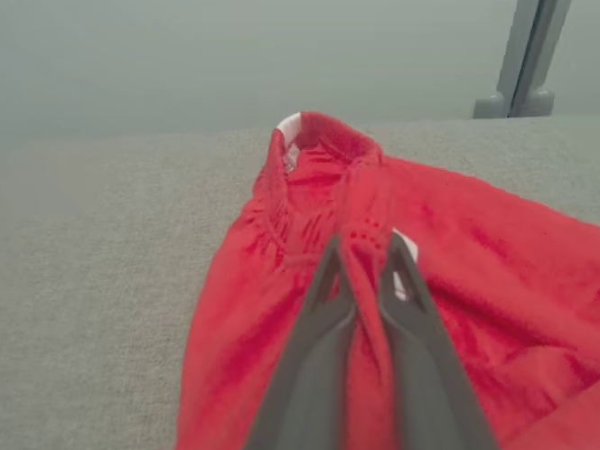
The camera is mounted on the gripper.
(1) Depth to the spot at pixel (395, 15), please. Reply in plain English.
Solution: Roughly 50.3 centimetres.
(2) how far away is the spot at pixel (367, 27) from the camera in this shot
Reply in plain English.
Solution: That's 51.3 centimetres.
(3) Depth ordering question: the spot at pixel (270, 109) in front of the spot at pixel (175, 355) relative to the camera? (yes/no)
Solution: No
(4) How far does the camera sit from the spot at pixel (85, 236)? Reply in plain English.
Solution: Roughly 24.2 centimetres from the viewpoint.
